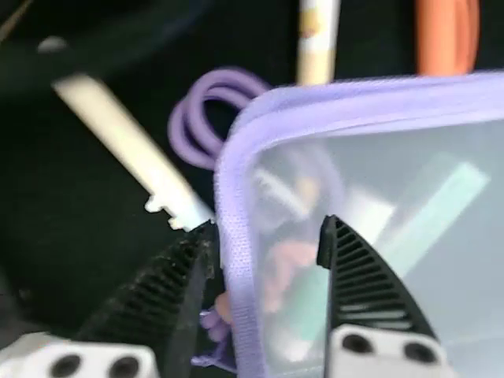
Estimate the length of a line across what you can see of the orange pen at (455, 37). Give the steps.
Actual size ~ 2.4 cm
Opposite edges: (416, 37), (478, 37)
Size in the image = 478 - 416 = 62 px
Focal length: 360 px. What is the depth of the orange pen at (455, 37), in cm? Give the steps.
Distance from the camera = focal length * actual size / size in the image = 360 * 2.4 / 62 = 13.9 cm
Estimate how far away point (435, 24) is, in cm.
12.8
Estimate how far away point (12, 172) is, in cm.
14.2
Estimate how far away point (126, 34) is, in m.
0.127
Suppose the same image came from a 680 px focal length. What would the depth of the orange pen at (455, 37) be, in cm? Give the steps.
Distance from the camera = focal length * actual size / size in the image = 680 * 2.4 / 62 = 26.3 cm
